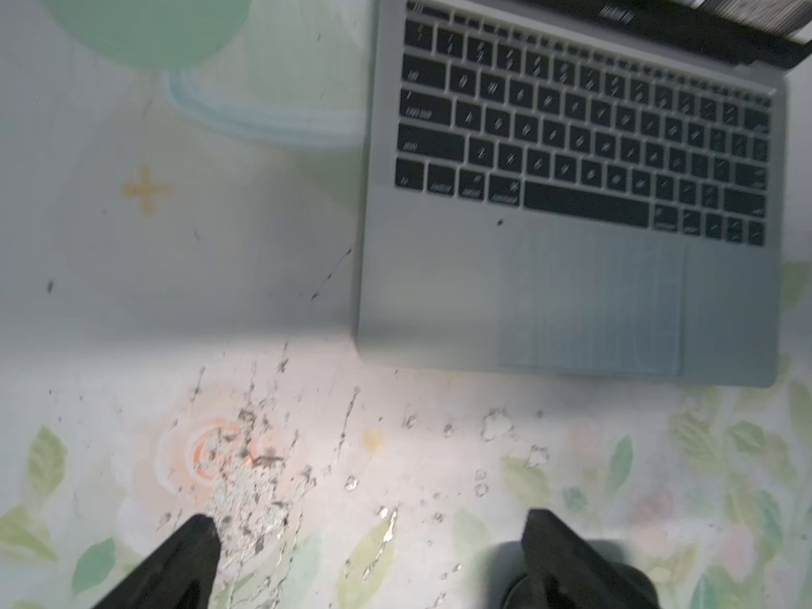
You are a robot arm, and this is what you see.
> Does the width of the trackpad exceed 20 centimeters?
No
